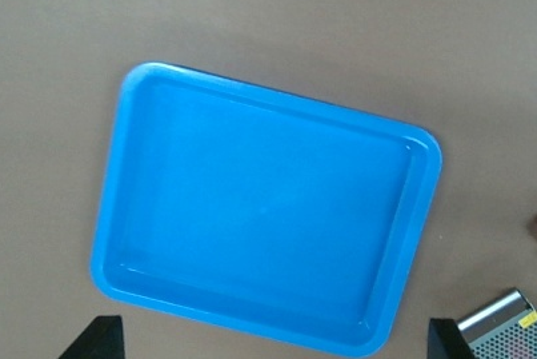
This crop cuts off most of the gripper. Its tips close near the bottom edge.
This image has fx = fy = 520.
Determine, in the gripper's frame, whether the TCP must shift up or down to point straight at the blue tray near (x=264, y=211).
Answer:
Down
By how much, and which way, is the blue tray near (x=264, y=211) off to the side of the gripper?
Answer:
Left 0.038 m
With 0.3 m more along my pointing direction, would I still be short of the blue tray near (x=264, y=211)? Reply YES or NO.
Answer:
YES
